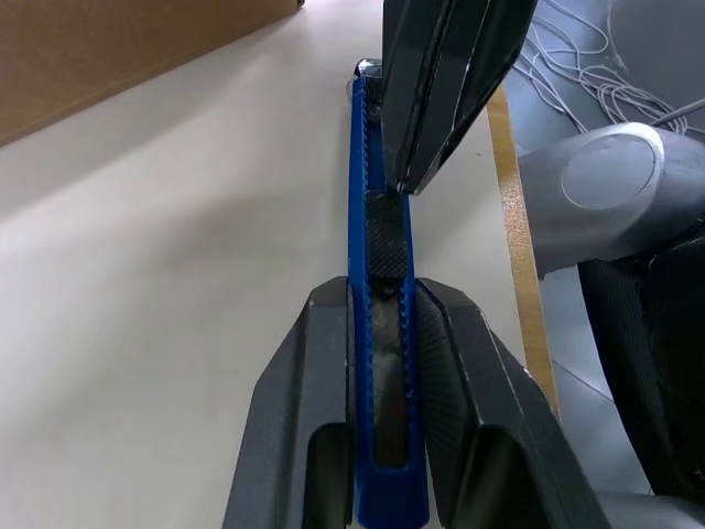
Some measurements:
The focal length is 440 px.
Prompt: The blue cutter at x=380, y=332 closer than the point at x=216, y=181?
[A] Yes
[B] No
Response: A

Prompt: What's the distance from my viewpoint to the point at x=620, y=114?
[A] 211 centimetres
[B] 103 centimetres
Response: B

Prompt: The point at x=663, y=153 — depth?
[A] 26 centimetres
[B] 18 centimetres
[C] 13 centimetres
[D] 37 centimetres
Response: A

